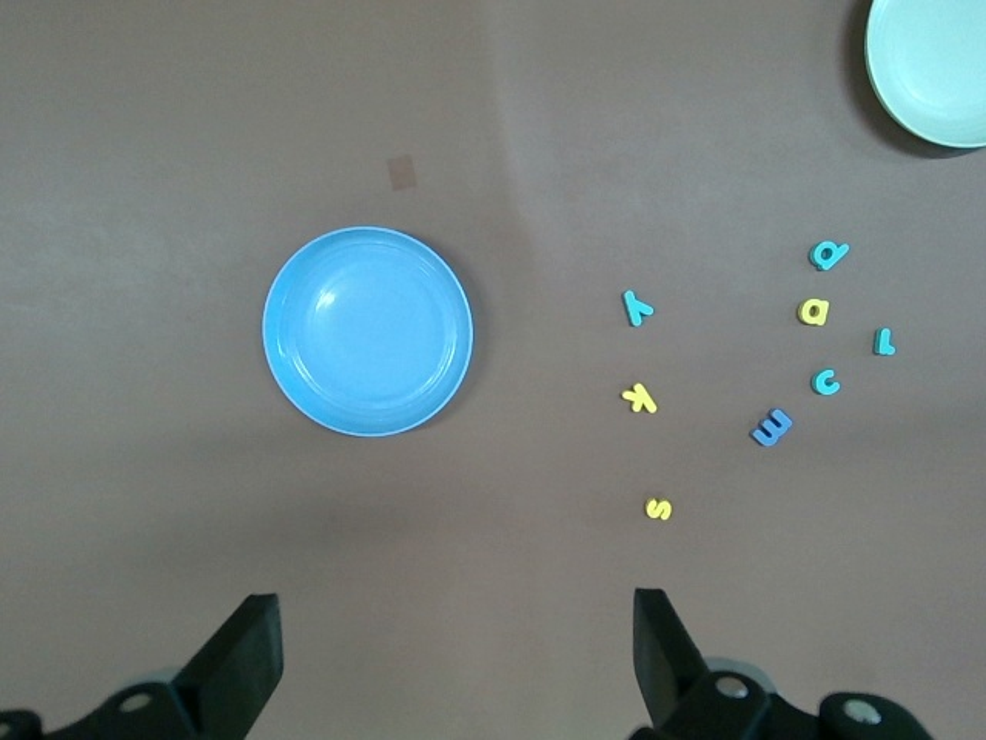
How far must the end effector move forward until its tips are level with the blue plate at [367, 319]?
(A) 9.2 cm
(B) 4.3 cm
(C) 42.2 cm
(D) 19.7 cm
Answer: C
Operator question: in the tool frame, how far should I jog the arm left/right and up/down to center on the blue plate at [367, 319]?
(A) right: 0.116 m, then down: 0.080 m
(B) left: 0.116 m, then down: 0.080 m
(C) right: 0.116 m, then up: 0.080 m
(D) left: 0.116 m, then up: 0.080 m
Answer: D
